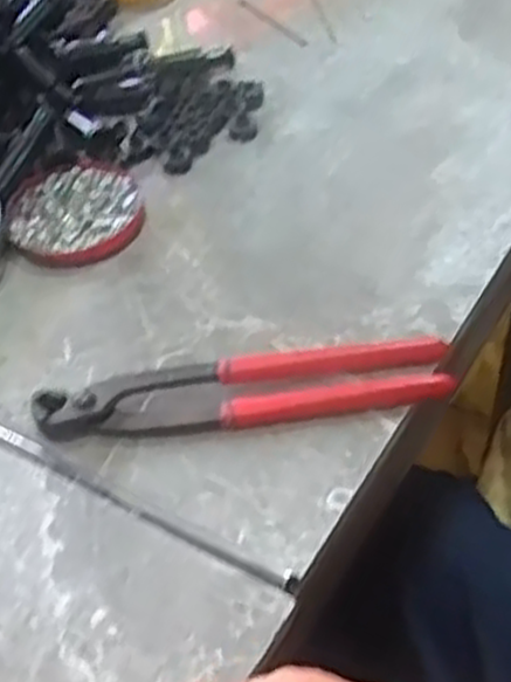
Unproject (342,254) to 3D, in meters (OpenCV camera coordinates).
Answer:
(0.049, -0.048, 0.520)

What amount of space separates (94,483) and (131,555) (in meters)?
0.044

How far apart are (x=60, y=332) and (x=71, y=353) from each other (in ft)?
0.058

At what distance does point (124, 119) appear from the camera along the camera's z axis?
0.601m

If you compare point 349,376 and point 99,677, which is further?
point 349,376

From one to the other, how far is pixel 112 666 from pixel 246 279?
225mm

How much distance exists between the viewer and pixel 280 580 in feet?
1.267

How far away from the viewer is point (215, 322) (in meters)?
0.493

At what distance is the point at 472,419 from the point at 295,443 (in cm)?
60.9

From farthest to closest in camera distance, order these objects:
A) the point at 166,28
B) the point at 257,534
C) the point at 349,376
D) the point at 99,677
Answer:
the point at 166,28 → the point at 349,376 → the point at 257,534 → the point at 99,677

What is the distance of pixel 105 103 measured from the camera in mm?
613

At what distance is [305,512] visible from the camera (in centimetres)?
40.6

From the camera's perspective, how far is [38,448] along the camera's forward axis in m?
0.448

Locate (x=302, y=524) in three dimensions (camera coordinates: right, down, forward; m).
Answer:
(0.021, 0.081, 0.402)

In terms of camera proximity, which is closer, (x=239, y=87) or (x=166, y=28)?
(x=239, y=87)

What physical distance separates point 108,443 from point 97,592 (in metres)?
0.078

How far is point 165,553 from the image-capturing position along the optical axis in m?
0.401

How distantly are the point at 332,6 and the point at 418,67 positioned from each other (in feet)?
0.328

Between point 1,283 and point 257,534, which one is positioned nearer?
point 257,534

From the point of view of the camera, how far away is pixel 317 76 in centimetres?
64.0

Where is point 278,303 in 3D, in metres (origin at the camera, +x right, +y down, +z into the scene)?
(0.013, -0.020, 0.498)

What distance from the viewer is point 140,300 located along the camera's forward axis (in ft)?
1.667

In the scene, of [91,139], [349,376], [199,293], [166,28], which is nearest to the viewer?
[349,376]
